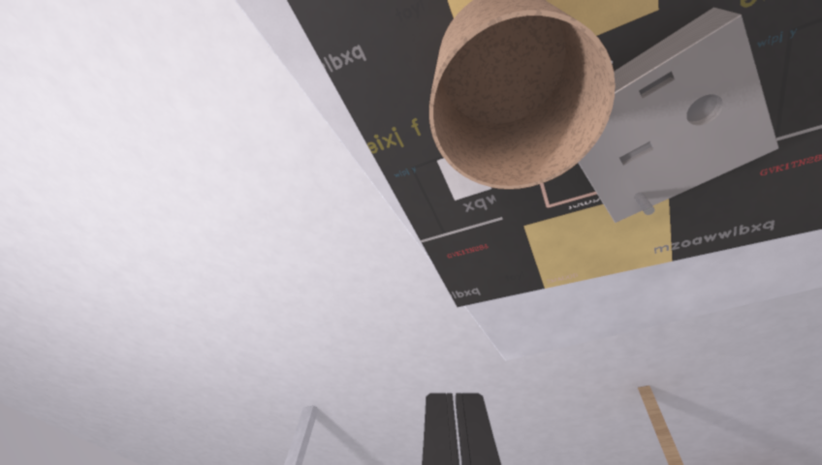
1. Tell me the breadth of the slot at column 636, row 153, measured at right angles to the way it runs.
Around 0.3 inches.
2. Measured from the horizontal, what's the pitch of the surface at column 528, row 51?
Around 0°.
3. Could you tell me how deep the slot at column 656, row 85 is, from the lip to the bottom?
Around 0.2 inches.
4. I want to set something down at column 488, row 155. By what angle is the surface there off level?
Around 90°.
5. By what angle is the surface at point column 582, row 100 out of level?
Around 90°.
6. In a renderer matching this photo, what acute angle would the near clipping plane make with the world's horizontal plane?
Around 39°.
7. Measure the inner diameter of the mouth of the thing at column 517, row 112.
Around 3.3 inches.
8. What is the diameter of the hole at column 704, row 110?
Around 0.8 inches.
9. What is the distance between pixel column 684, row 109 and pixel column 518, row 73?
Around 4.3 inches.
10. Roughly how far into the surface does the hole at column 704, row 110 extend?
Around 0.3 inches.
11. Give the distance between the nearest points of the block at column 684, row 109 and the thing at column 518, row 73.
Around 0.4 inches.
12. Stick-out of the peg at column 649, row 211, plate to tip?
Around 0.8 inches.
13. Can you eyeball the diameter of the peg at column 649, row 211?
Around 0.3 inches.
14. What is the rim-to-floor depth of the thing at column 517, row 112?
Around 3.5 inches.
